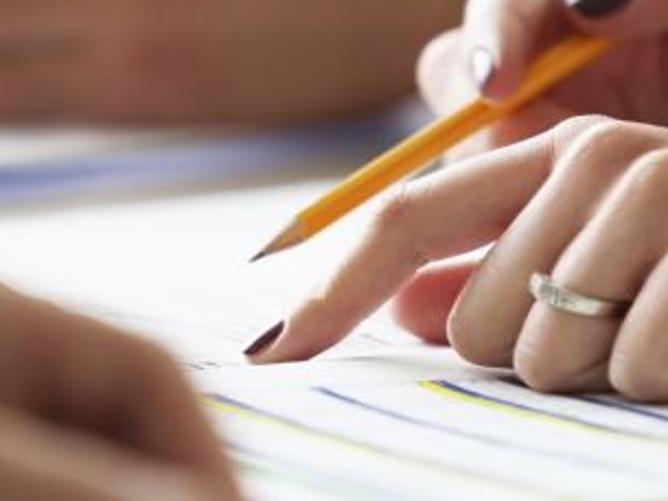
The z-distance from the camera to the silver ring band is 25.7 inches.
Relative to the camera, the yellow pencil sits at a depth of 29.3 inches.
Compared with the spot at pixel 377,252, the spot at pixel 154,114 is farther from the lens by 13.5 inches.
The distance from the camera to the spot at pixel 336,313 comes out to 27.0 inches.
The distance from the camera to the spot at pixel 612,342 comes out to 25.9 inches.
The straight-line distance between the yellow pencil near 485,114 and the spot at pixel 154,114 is 11.6 inches.
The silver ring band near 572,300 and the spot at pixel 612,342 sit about 0.5 inches from each other.
